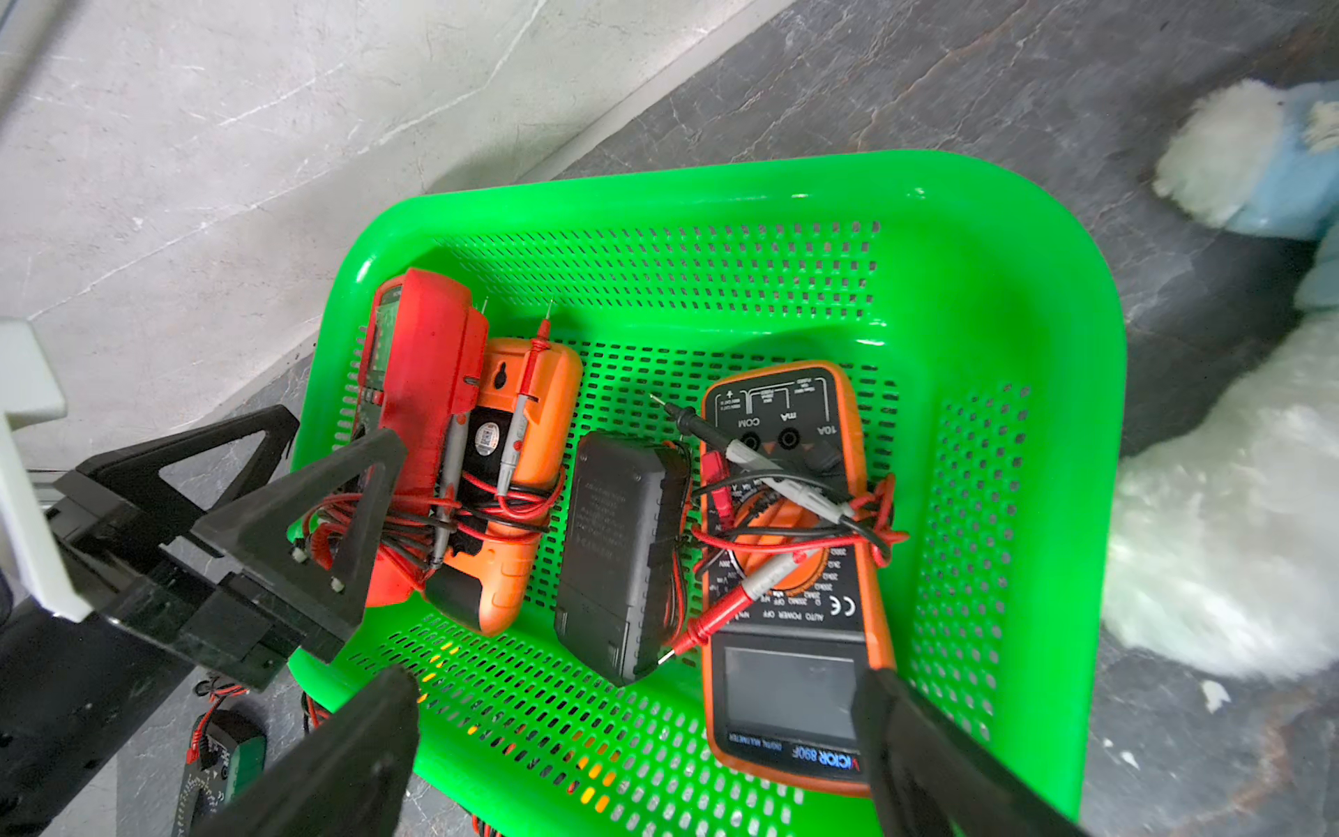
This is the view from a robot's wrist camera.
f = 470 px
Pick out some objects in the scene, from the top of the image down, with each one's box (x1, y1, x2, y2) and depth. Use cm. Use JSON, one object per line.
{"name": "green plastic basket", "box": [291, 151, 1125, 837], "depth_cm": 17.9}
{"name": "red multimeter", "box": [354, 269, 488, 607], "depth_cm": 24.9}
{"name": "orange digital multimeter", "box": [423, 338, 582, 637], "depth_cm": 27.2}
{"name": "orange digital multimeter", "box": [702, 361, 894, 796], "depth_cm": 20.2}
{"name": "dark green multimeter", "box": [172, 710, 266, 837], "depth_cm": 39.0}

